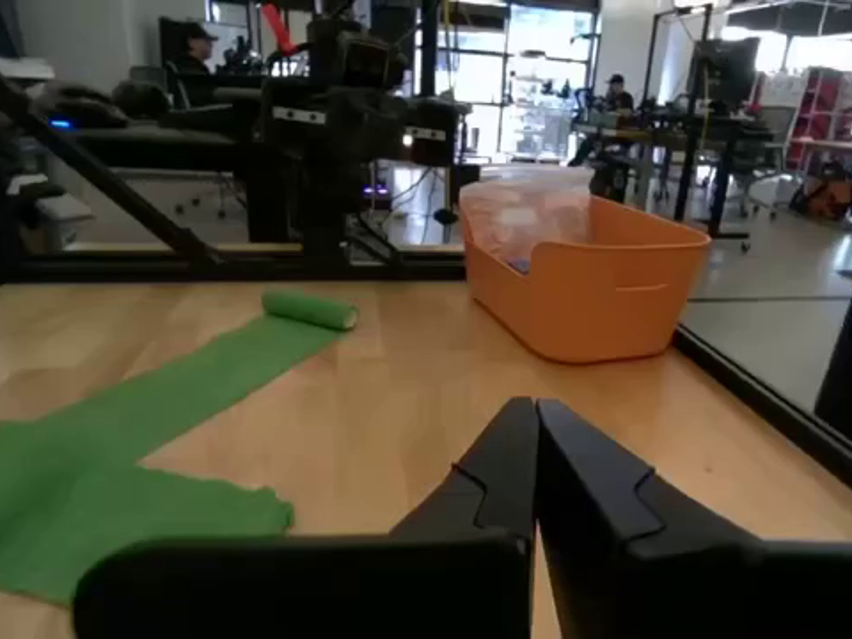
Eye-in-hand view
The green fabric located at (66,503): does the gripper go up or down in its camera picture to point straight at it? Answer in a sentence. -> To point straight at the green fabric located at (66,503), the robot's hand shifts in its camera picture down.
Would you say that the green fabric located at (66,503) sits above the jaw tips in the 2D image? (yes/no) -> No.
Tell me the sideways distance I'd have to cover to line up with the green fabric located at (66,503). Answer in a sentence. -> Relative to the jaws, the side-to-side position of the green fabric located at (66,503) is 24.9 centimetres left.
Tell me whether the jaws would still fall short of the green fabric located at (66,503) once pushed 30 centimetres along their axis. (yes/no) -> No
